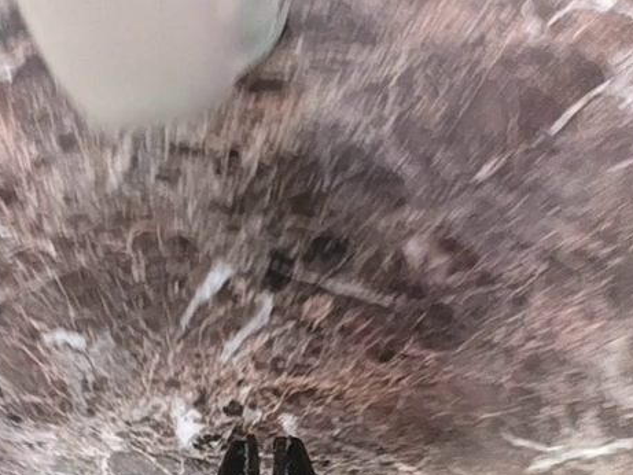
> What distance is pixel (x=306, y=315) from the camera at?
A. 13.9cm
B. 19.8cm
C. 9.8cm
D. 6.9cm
A.
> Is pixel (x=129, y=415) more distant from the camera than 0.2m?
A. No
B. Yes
A.
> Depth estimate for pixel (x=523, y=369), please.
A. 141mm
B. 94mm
A.
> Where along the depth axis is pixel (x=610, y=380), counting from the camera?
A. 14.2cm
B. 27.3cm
A.
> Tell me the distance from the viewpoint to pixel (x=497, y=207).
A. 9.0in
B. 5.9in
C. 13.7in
B.
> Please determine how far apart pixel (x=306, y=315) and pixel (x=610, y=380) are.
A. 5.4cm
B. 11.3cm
B.
